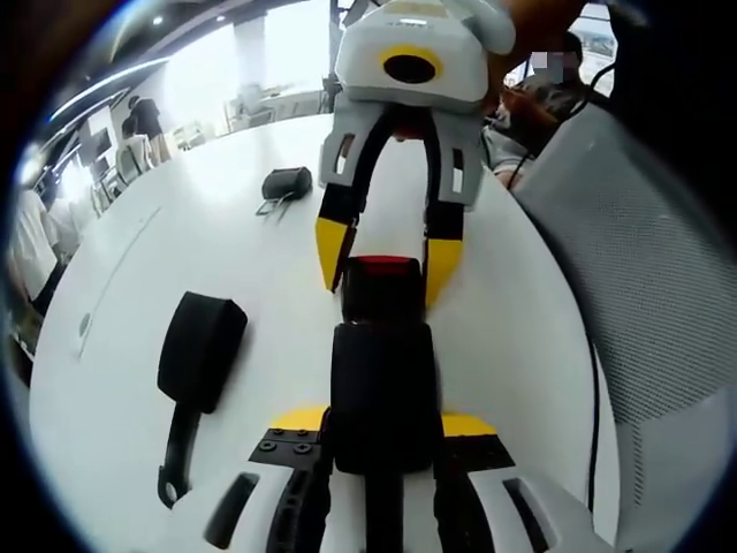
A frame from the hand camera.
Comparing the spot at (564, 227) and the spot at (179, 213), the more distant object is the spot at (179, 213).
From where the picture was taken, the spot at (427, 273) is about six inches away.
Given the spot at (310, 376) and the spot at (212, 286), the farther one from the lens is the spot at (212, 286).
